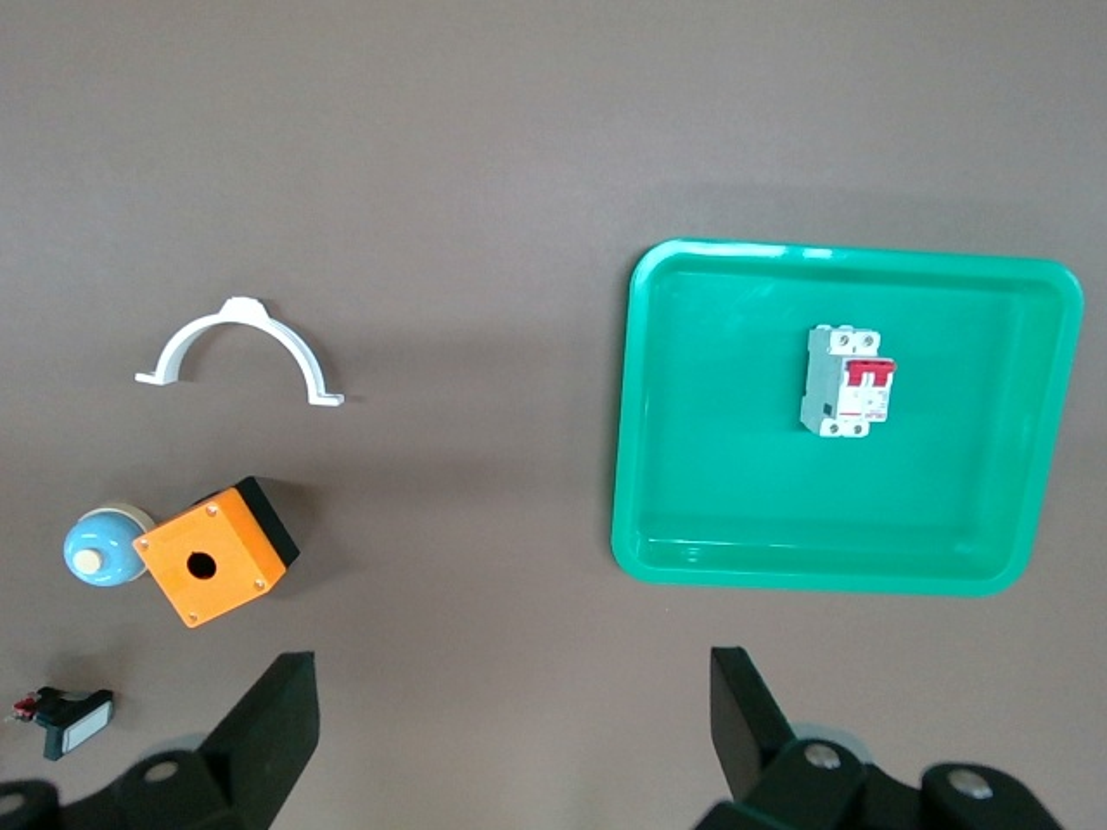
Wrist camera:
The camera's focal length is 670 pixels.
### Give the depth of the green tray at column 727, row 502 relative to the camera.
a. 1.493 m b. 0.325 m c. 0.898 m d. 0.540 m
d

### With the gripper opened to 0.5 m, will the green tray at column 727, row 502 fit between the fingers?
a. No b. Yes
b

